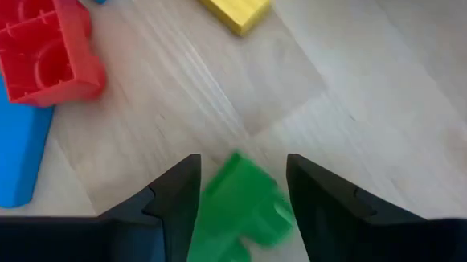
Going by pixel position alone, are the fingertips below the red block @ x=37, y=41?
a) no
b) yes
b

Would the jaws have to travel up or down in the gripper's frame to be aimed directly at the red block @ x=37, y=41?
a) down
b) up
b

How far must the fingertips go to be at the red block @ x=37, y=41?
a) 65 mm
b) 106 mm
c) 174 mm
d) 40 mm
b

